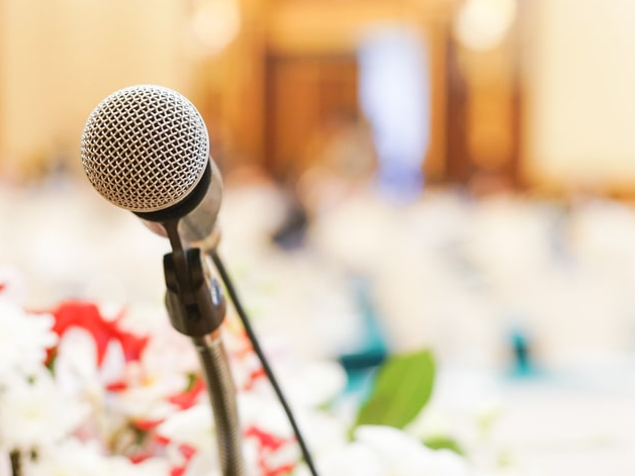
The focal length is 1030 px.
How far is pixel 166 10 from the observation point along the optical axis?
38.1 feet

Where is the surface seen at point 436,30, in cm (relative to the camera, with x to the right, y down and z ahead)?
(135, -236, 1184)

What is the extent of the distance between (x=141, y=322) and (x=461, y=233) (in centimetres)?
608

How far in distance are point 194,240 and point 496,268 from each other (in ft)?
14.3

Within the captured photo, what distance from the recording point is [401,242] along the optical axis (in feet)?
18.8

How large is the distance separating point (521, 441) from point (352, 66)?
13.2 metres

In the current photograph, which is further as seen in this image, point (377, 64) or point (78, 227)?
point (377, 64)

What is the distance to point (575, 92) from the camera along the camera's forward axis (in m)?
9.70

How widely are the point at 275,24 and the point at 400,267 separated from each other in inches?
386

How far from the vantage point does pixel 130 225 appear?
5.36m

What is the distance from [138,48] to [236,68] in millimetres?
2133

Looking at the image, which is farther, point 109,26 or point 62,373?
point 109,26

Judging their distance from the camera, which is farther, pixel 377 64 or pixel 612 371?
pixel 377 64

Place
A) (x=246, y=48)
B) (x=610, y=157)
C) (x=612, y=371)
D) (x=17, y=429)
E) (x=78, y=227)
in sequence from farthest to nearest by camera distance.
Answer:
(x=246, y=48) → (x=610, y=157) → (x=78, y=227) → (x=612, y=371) → (x=17, y=429)

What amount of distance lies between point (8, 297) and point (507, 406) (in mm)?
1168

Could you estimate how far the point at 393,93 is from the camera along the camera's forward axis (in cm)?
1426

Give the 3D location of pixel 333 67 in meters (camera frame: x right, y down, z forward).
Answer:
(0.21, -2.36, 14.28)

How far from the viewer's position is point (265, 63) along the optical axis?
13859mm

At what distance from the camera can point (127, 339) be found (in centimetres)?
73

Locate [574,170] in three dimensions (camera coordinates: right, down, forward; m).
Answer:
(2.39, -0.63, 9.77)

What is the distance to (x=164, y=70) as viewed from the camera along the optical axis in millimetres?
11666

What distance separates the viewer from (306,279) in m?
4.26

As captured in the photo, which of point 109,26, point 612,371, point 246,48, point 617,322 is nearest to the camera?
point 612,371
